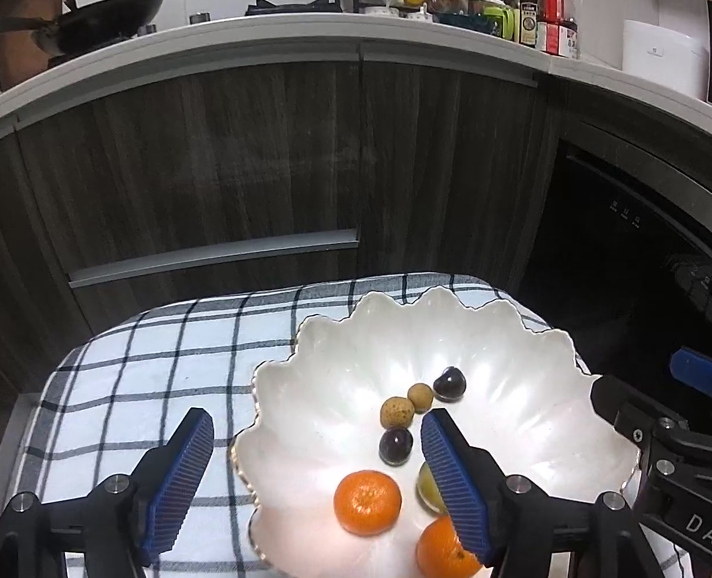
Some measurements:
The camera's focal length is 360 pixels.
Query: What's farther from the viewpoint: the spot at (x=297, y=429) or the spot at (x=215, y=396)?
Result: The spot at (x=215, y=396).
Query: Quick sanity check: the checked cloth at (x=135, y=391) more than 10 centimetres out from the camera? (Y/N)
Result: Y.
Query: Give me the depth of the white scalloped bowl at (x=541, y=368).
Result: Approximately 27.9 centimetres.
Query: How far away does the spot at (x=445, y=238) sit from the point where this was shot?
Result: Approximately 72.2 centimetres.
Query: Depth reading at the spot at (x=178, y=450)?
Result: Approximately 8.0 centimetres.
